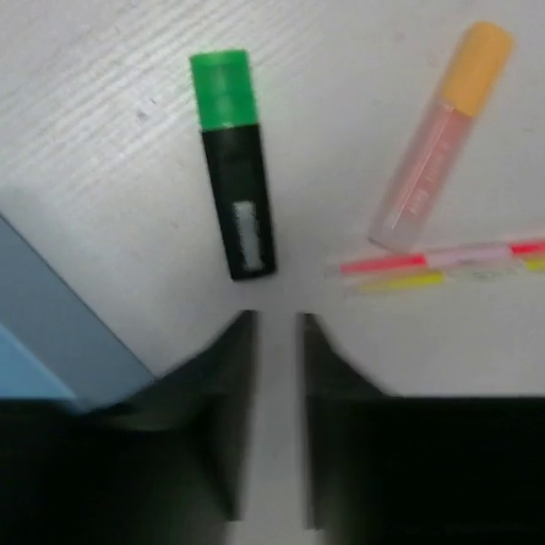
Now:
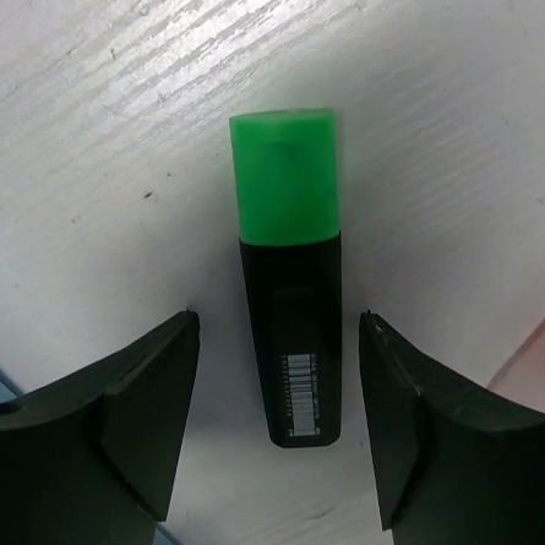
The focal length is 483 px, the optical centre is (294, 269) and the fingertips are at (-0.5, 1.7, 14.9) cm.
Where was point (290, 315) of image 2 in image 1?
[235, 174]
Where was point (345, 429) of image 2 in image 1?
[281, 272]
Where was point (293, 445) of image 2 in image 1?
[246, 277]
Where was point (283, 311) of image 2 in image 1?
[229, 171]
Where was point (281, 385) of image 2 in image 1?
[234, 226]
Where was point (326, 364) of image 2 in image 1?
[262, 209]
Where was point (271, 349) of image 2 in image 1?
[224, 198]
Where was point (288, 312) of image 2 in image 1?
[233, 172]
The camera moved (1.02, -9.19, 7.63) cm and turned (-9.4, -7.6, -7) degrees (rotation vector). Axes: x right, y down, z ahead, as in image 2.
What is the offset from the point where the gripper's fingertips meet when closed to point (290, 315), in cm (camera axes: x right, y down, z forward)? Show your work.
Same point in image 1: (235, 174)
Lens distortion: small
With the camera's turn undone = (235, 174) rotated by (9.4, 7.6, 7) degrees = (316, 86)
Shift in y = 86 − 315 = -229 px
Pixels from centre = 86 − 269 = -183 px
Depth = (focal length × move down − pixels from centre × move ahead) / shift = (483 × (-9.19) − (-183) × 7.63) / (-229) = (-4438.77 − (-1396.29)) / (-229) = -3042.48 / (-229) = 13.3 cm
Right of the camera = (x − centre x) × depth / focal length = (290 − 294) × 13.3 / 483 = -0.1 cm
Down from the camera = (y − centre y) × depth / focal length = (315 − 269) × 13.3 / 483 = 1.3 cm
From the fingertips = (right, down, depth) − fingertips = (-0.1, 1.3, 13.3) − (-0.5, 1.7, 14.9) = (0.4, -0.4, -1.6) cm
Between the fingers? maybe
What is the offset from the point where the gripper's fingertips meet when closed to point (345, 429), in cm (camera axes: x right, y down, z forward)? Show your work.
Same point in image 1: (281, 272)
Lens distortion: small
With the camera's turn undone = (281, 272) rotated by (9.4, 7.6, 7) degrees = (350, 194)
Shift in y = 194 − 429 = -235 px
Pixels from centre = 194 − 269 = -75 px
Depth = (focal length × move down − pixels from centre × move ahead) / shift = (483 × (-9.19) − (-75) × 7.63) / (-235) = (-4438.77 − (-572.25)) / (-235) = -3866.52 / (-235) = 16.5 cm
Right of the camera = (x − centre x) × depth / focal length = (345 − 294) × 16.5 / 483 = 1.7 cm
Down from the camera = (y − centre y) × depth / focal length = (429 − 269) × 16.5 / 483 = 5.5 cm
From the fingertips = (right, down, depth) − fingertips = (1.7, 5.5, 16.5) − (-0.5, 1.7, 14.9) = (2.2, 3.8, 1.6) cm
Between the fingers? no
